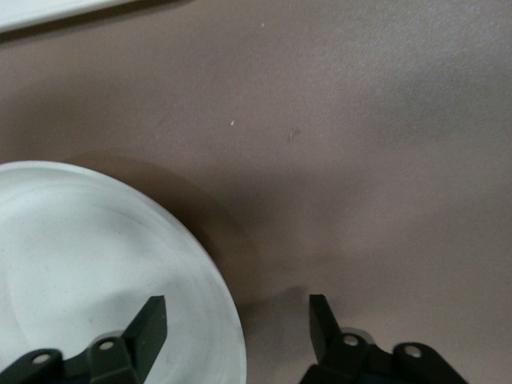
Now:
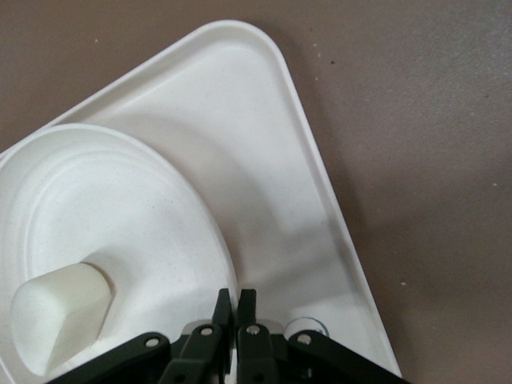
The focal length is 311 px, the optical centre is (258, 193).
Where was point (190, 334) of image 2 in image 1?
on the gripper
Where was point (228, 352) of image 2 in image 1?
on the gripper
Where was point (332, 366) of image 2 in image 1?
on the gripper
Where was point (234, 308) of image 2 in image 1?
on the gripper
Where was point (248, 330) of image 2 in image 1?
on the gripper
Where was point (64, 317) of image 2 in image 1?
out of view
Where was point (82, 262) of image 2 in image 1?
out of view
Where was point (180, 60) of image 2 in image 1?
out of view
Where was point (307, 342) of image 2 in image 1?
on the gripper
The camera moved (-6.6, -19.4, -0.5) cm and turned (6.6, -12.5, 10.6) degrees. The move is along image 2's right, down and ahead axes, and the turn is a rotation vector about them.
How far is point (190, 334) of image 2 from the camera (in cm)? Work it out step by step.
Same point in image 1: it moves with the camera, so can't triangulate
Depth by eye ≈ 12.0 cm
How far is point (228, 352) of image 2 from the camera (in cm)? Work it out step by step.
Same point in image 1: it moves with the camera, so can't triangulate
Depth by eye ≈ 12.6 cm
